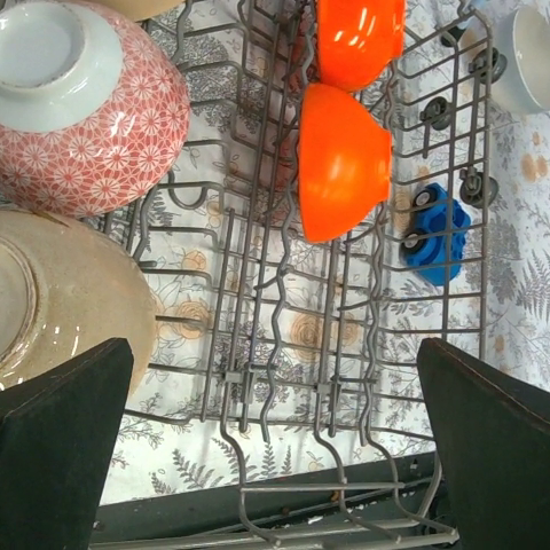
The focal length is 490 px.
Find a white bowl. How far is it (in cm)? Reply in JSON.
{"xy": [526, 91], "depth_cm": 53.6}
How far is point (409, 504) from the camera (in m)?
0.456
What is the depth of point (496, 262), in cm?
58.8
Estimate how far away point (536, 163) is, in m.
0.672
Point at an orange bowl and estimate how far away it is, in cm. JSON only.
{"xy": [344, 142], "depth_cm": 31.3}
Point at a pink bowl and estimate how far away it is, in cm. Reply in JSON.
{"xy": [73, 102], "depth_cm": 21.5}
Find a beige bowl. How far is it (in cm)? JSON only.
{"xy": [13, 289], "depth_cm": 18.7}
